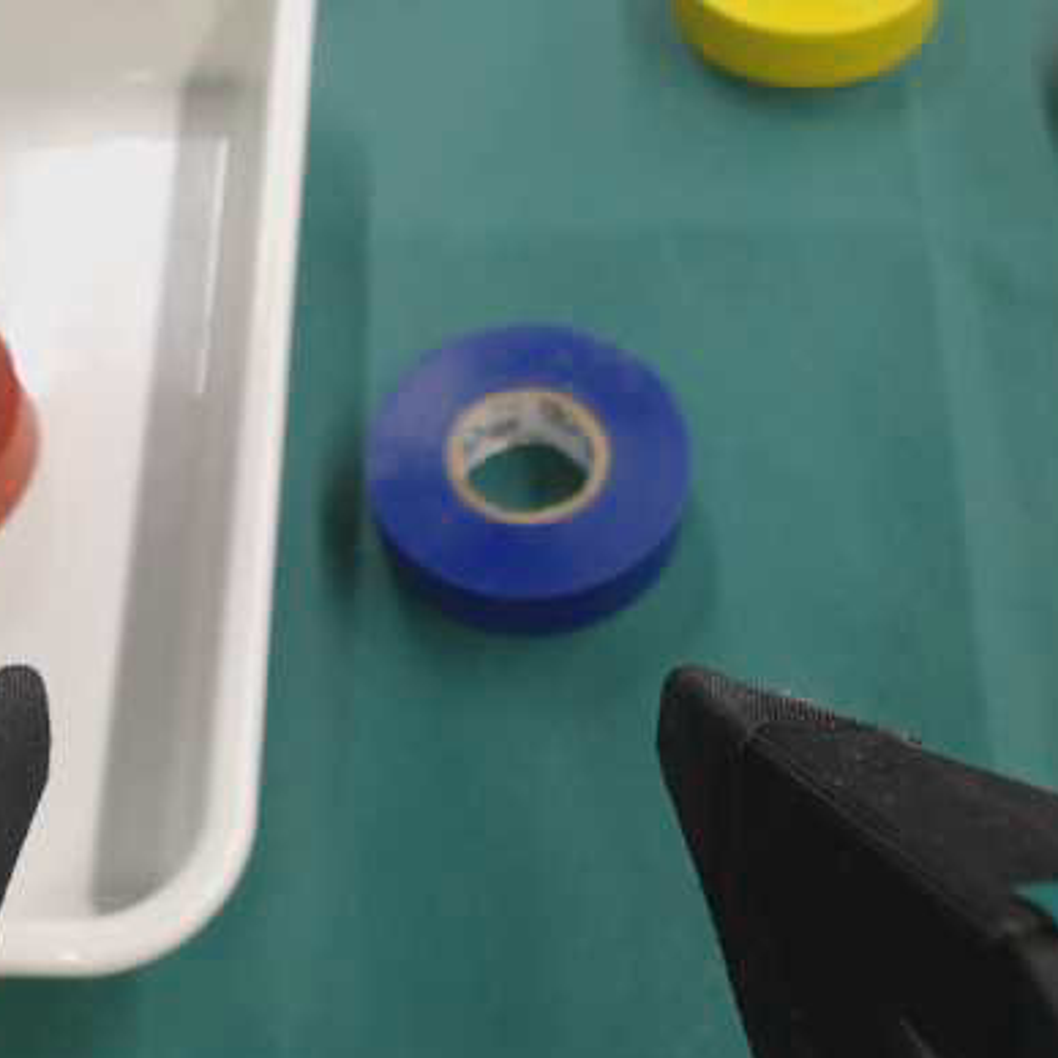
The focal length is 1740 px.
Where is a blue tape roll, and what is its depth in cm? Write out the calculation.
Position in the image: (557, 571)
Opposite edges: (369, 479), (688, 479)
Apparent span = 688 − 369 = 319 px
Physical span ≈ 7.3 cm
Distance from the camera = focal length × physical span / apparent span = 1740 × 7.3 / 319 = 39.8 cm
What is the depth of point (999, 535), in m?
0.400
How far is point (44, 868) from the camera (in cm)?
38.3
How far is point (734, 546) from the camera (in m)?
0.406
